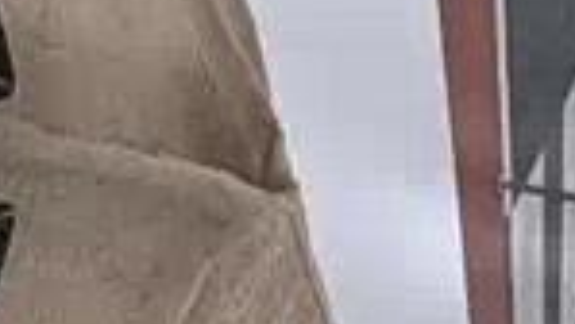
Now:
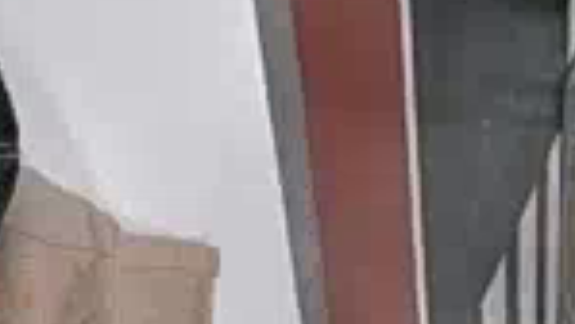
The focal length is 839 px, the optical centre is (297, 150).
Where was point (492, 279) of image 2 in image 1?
[573, 83]
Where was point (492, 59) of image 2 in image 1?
out of view
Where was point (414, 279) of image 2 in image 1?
[496, 78]
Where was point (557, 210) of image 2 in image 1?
out of view
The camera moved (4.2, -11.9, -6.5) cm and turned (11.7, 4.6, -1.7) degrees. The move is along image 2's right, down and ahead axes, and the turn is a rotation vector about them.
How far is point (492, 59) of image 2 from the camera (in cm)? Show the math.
Match in image 1: out of view, so can't triangulate
Depth ≈ 447.9 cm
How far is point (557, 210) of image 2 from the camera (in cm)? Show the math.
Match in image 1: out of view, so can't triangulate
Depth ≈ 660.0 cm
